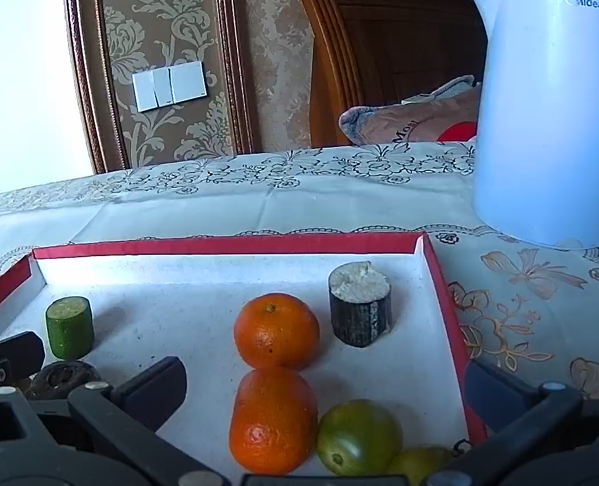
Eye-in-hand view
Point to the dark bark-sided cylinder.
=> (361, 304)
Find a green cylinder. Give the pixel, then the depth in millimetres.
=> (69, 327), 230 mm
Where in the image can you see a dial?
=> This image doesn't seem to have a dial in it.
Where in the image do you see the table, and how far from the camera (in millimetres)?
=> (594, 307), 224 mm
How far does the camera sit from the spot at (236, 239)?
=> Approx. 288 mm
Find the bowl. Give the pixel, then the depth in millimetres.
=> I can't tell, because I don't see any bowl.
